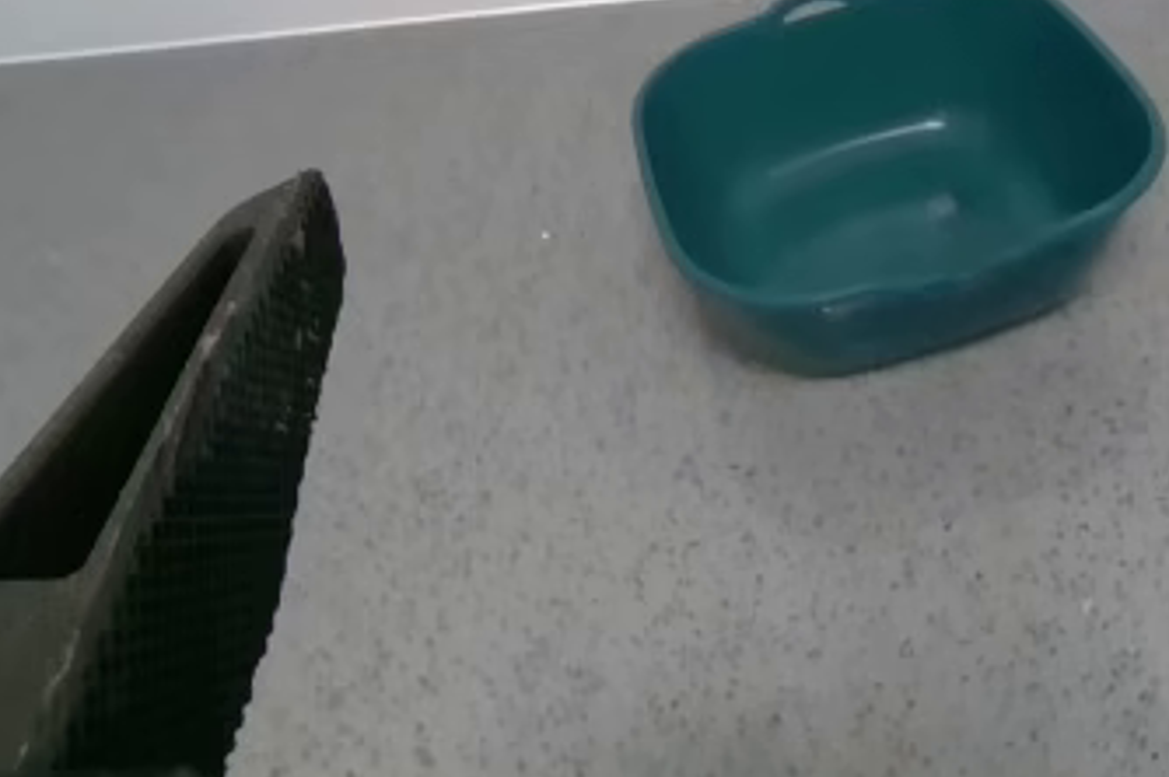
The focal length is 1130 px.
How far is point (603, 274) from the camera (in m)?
0.58
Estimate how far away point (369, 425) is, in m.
0.54
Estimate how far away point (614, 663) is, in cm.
42.2
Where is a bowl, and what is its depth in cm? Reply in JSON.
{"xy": [897, 141], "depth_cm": 59.5}
